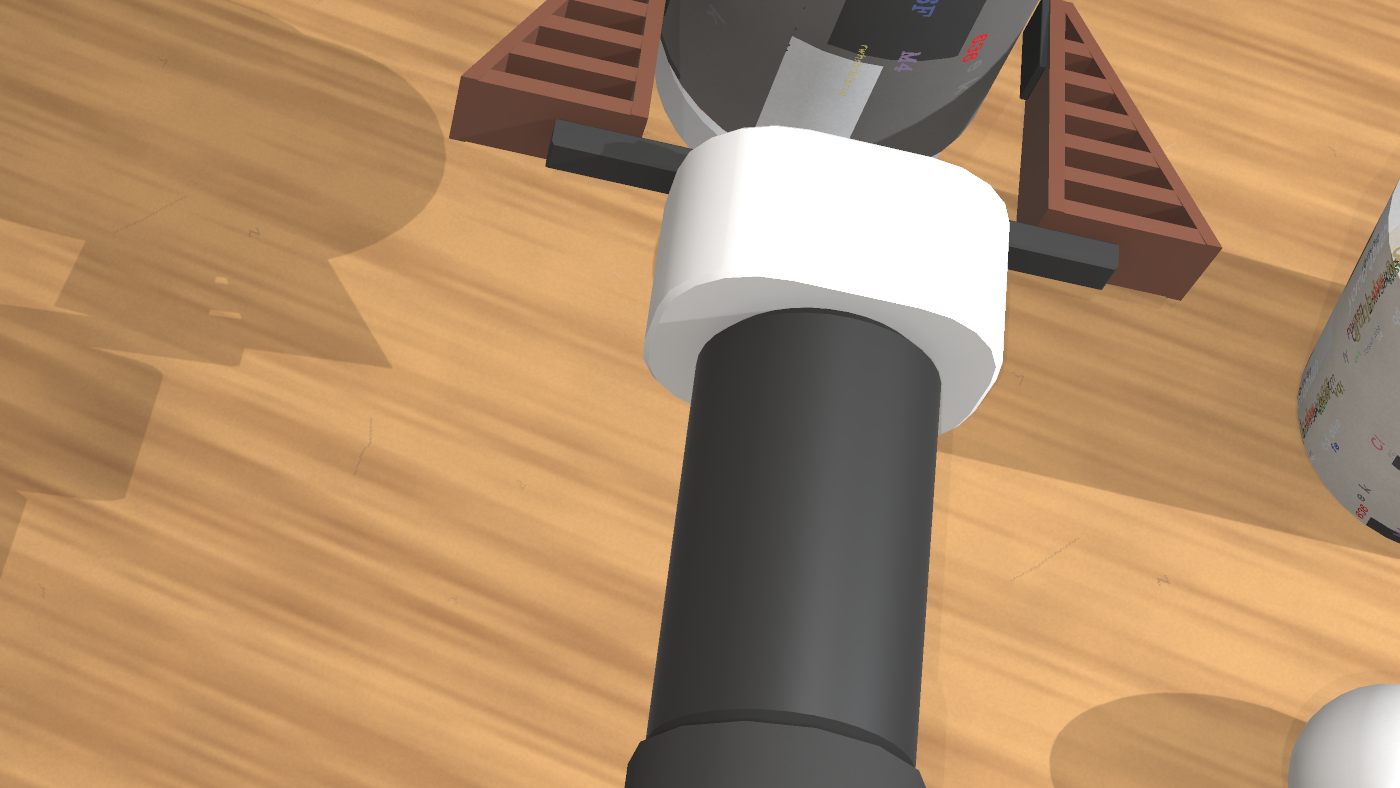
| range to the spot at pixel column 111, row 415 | 20.9 inches |
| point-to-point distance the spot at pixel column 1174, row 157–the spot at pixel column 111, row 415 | 11.1 inches |
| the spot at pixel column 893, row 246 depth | 14.7 inches |
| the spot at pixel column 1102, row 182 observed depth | 16.2 inches |
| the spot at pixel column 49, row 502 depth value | 20.4 inches |
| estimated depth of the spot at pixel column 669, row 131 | 22.6 inches |
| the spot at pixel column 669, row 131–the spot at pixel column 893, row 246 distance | 8.3 inches |
